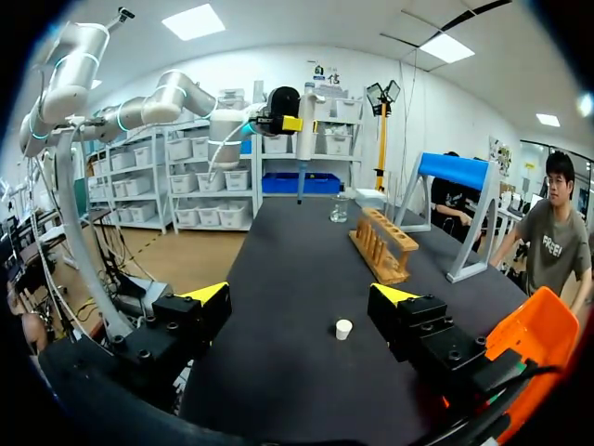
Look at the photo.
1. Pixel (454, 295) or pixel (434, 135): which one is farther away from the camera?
Looks like pixel (434, 135).
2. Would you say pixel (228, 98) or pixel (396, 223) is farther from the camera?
The more distant is pixel (228, 98).
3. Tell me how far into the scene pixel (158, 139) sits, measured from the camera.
The depth is 2.00 m.
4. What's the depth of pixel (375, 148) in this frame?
2.48 m or so.
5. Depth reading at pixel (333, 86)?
Close to 2.21 m.
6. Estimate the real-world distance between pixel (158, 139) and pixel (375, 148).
Best guess: 3.03 m.
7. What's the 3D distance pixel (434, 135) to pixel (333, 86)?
It's about 1.81 m.
